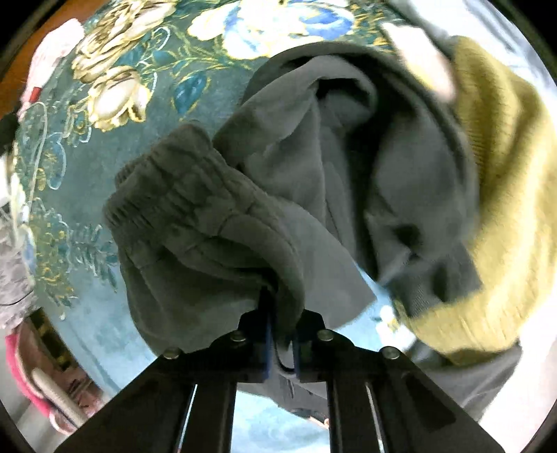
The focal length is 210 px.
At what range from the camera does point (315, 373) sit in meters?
0.063

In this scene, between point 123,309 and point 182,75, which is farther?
point 123,309

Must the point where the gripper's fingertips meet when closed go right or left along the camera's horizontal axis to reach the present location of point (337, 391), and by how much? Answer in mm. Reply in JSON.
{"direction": "right", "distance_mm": 19}

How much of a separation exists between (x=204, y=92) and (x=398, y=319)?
0.990ft

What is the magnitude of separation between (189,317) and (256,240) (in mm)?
62

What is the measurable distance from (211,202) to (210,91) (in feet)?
0.483

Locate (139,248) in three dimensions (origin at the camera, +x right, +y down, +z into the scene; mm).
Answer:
(-78, 7, 104)

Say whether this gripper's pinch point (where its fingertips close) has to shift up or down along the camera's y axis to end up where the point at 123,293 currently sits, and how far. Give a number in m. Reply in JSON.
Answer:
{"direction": "down", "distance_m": 0.029}

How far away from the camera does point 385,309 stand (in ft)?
0.606

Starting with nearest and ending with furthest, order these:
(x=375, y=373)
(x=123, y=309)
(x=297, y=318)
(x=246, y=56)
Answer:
(x=375, y=373)
(x=297, y=318)
(x=246, y=56)
(x=123, y=309)

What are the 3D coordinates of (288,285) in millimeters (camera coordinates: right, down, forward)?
(5, 21, 90)

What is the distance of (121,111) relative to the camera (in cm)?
16.1

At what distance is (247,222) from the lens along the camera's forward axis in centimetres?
9.1

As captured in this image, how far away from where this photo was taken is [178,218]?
3.80 inches

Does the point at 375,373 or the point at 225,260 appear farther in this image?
the point at 225,260

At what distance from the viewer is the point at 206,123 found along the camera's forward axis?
169mm

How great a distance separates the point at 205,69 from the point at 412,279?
293mm

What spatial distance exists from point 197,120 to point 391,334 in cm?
29.2

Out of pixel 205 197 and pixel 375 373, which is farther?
pixel 205 197

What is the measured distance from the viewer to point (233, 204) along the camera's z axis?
0.093m

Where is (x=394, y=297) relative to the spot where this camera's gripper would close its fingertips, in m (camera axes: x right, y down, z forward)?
(0.118, 0.026, 0.053)

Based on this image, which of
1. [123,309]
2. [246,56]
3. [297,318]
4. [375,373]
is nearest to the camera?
[375,373]

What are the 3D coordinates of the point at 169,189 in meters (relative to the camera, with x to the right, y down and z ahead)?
(-0.051, -0.023, 0.092)

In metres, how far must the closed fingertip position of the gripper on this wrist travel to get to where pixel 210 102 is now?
0.176

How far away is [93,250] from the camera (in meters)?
0.183

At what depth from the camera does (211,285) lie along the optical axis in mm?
108

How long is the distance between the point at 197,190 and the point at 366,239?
0.460 feet
